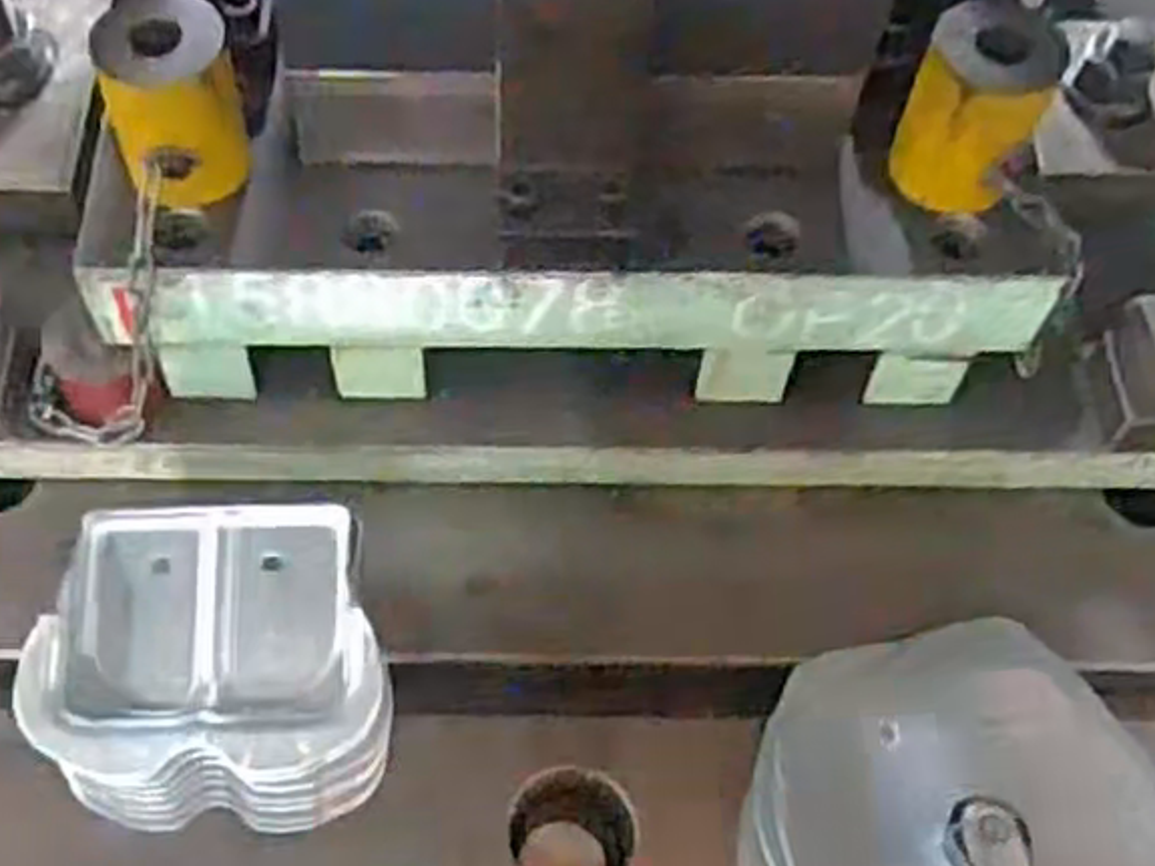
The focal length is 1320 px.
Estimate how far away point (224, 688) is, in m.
0.458
